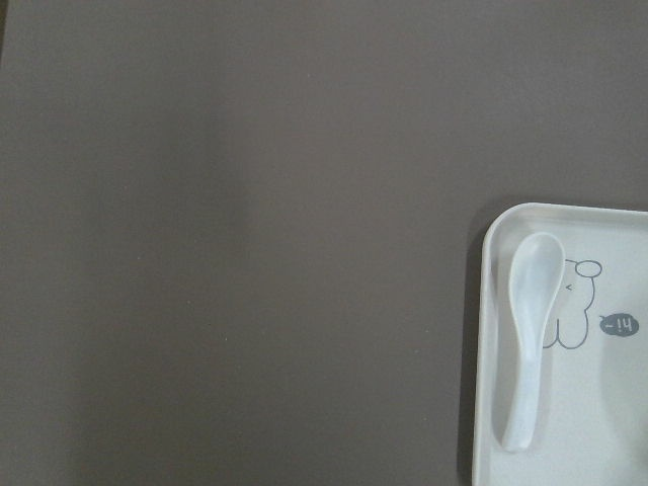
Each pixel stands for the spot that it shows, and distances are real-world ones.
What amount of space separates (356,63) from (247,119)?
88 mm

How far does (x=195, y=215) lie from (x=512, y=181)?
0.223 m

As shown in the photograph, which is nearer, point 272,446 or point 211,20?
point 272,446

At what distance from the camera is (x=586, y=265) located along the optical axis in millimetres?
332

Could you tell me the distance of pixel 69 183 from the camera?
1.052ft

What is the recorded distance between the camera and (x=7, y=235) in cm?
31.6

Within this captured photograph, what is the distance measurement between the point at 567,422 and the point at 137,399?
0.958 feet

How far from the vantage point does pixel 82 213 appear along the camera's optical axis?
1.049 feet

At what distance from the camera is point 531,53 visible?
0.343m

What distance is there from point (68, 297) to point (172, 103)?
14.9 cm

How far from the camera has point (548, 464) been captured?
1.050 feet

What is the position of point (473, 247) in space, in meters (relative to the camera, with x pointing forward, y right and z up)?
(0.330, 0.104, -0.001)

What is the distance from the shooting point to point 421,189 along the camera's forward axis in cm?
33.1

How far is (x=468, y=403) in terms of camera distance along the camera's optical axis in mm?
322

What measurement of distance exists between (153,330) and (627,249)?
0.335 metres

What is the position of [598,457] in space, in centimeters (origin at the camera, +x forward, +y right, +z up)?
(32.2, 18.9, -14.5)

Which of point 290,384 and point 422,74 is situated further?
point 422,74

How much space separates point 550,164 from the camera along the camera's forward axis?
13.26 inches

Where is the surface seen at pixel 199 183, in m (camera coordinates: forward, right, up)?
(0.325, -0.086, 0.043)

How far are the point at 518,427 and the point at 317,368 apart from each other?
0.138 meters
